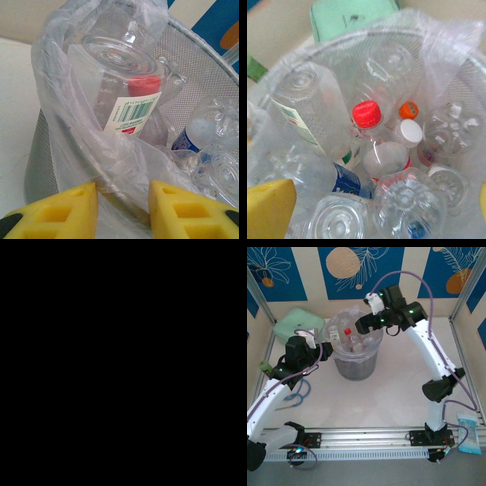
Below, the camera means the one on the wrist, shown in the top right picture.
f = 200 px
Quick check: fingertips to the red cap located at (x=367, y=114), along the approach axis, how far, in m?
About 0.115 m.
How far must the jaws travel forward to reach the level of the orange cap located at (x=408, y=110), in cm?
About 15.5 cm.
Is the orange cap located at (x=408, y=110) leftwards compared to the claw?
No.
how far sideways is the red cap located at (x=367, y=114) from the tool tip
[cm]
Left by 2.1 cm.
